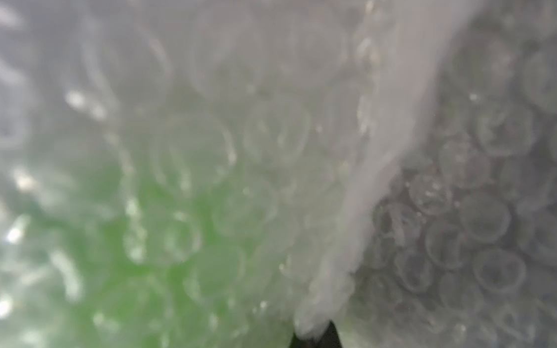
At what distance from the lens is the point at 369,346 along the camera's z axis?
0.323 feet

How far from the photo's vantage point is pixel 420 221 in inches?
2.98

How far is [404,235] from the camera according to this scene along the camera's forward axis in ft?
0.258

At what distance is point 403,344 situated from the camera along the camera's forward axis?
0.091 metres

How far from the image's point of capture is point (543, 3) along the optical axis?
0.051m

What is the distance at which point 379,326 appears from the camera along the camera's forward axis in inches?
3.68
